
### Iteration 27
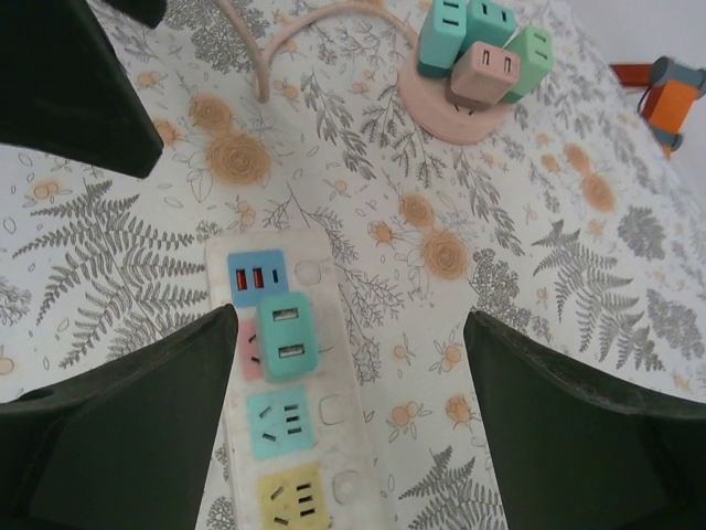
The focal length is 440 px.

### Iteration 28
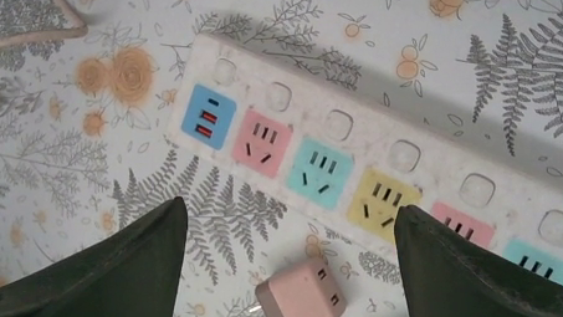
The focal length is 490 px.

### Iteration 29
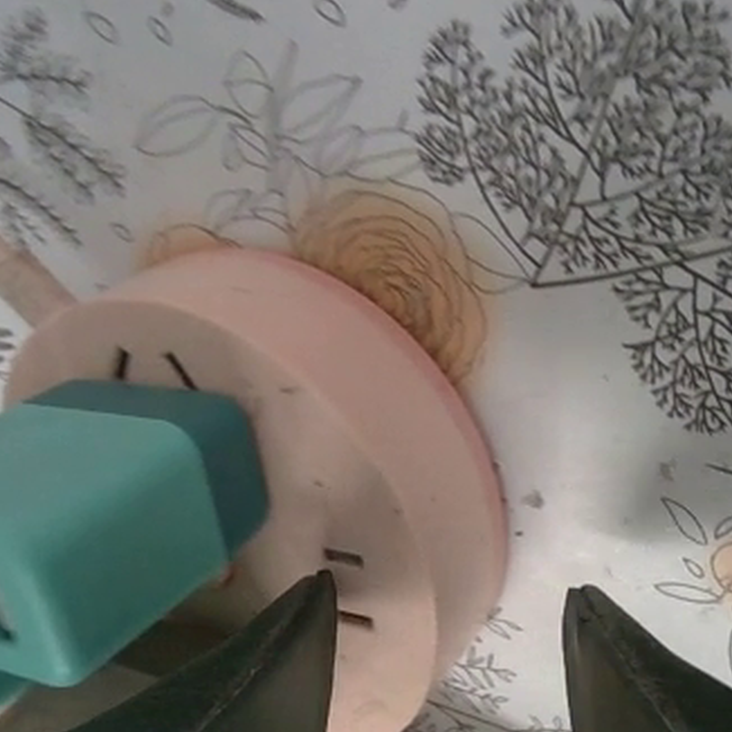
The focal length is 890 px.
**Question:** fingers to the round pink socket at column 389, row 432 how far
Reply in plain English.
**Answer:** 3.1 cm away.

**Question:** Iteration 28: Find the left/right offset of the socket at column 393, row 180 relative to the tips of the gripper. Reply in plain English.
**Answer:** That's 5.6 cm to the right.

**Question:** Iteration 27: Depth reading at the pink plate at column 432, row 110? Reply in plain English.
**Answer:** The camera is 36.1 cm from the pink plate at column 432, row 110.

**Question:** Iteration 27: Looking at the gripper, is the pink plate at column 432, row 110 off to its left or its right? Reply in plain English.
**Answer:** Right.

